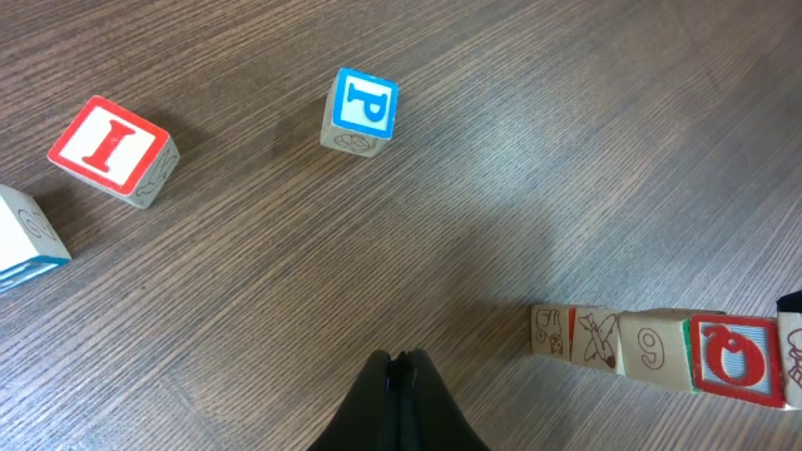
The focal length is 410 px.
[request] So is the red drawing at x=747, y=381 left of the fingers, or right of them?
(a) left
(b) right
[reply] (b) right
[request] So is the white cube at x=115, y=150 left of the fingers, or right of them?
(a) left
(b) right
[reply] (a) left
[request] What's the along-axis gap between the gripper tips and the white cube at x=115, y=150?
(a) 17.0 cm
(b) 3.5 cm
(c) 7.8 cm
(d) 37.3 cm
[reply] (c) 7.8 cm
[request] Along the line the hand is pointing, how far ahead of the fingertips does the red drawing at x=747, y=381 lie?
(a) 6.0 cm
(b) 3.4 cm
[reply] (b) 3.4 cm
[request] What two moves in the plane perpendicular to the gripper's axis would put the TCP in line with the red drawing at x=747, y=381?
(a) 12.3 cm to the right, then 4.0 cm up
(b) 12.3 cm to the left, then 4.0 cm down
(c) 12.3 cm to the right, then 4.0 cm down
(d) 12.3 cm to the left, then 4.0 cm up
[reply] (c) 12.3 cm to the right, then 4.0 cm down
